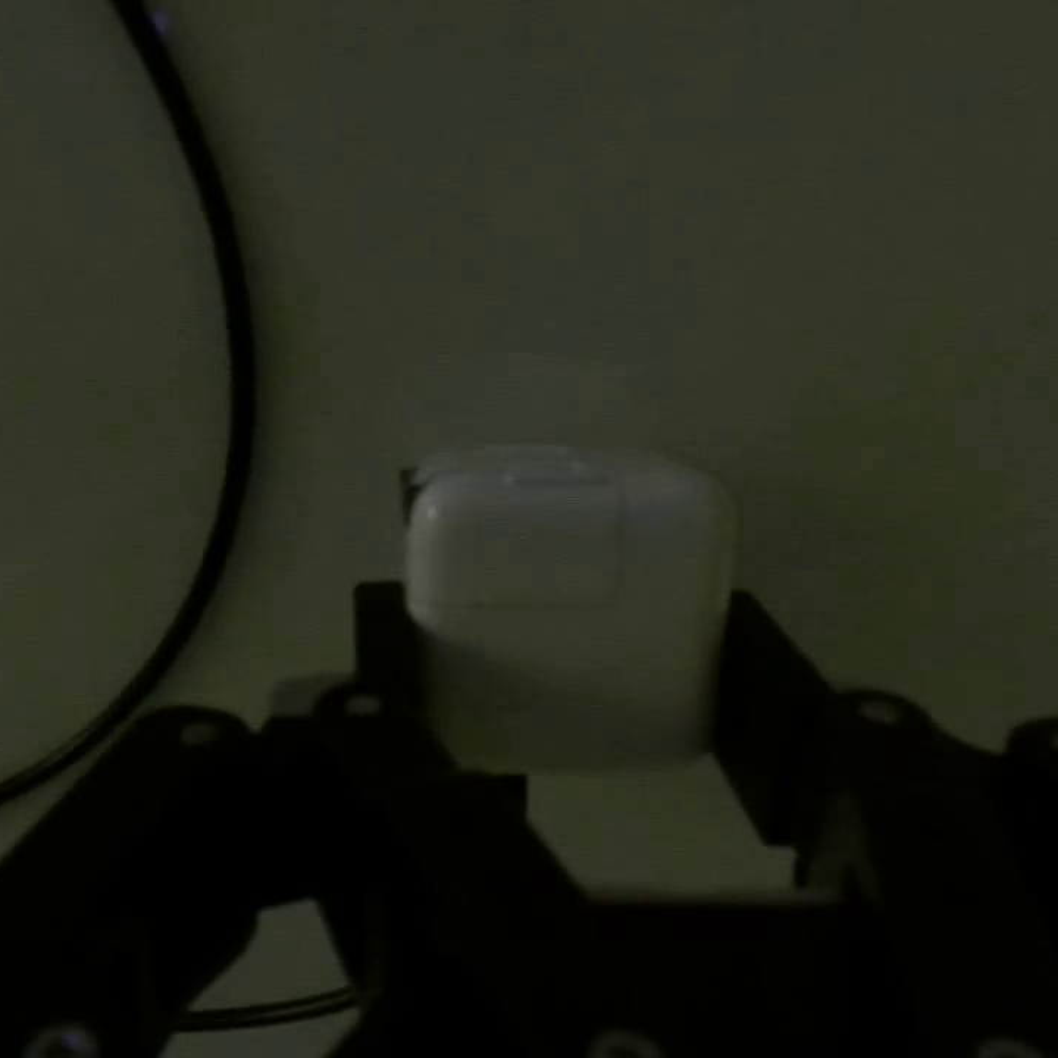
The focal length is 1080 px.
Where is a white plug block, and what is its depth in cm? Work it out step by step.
Position in the image: (566, 541)
Opposite edges: (409, 608), (725, 608)
Size in pixels = 725 - 409 = 316 px
Real size ≈ 4.4 cm
Depth = focal length · real size / size in pixels = 1080 · 4.4 / 316 = 15.0 cm
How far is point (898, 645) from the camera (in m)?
0.208
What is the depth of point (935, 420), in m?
0.188
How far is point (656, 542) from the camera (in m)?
0.146
